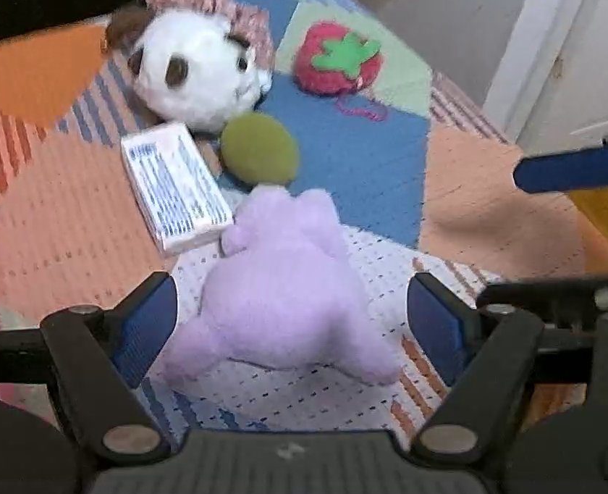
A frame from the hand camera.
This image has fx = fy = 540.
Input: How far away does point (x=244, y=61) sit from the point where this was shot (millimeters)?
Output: 305 mm
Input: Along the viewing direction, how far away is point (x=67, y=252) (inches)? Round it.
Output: 11 in
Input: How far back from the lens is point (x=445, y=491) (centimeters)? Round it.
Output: 5 cm
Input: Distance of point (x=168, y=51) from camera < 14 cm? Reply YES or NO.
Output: NO
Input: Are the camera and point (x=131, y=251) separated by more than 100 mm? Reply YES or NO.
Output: YES
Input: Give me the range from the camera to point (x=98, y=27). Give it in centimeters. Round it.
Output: 40 cm
